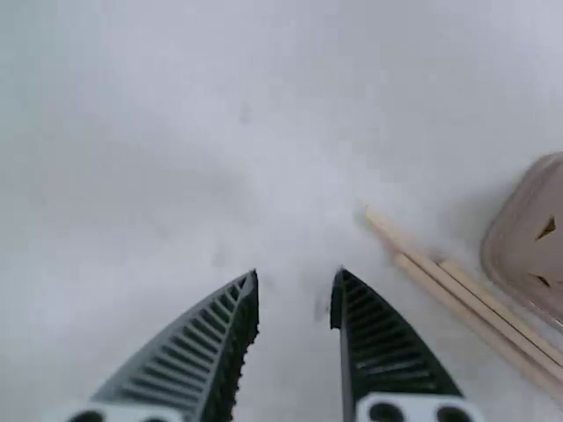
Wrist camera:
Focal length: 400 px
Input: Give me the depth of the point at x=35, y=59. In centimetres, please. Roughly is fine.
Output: approx. 19 centimetres
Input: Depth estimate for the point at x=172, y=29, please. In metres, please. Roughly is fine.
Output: approx. 0.19 metres
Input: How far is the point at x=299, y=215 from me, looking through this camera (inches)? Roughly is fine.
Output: approx. 8 inches
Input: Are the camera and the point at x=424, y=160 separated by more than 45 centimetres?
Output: no
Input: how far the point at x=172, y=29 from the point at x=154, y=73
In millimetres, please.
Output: approx. 23 millimetres
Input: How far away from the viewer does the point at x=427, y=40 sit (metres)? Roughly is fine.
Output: approx. 0.20 metres
